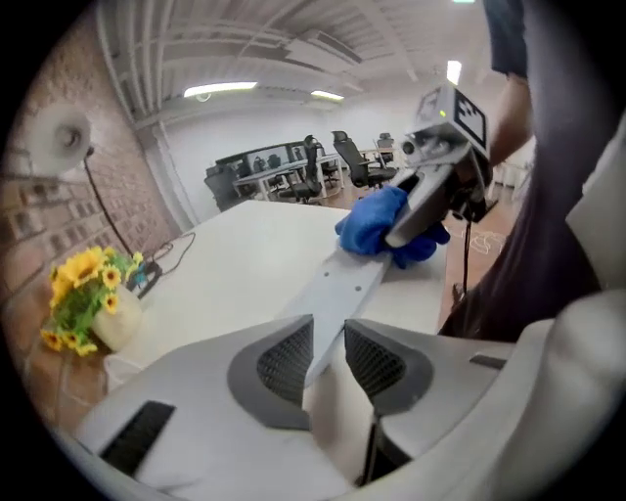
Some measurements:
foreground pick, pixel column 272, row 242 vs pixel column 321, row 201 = pixel column 272, row 242
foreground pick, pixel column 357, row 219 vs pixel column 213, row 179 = pixel column 357, row 219
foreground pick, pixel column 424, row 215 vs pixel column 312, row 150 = pixel column 424, row 215
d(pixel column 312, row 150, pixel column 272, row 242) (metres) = 1.91
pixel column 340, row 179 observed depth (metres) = 3.34
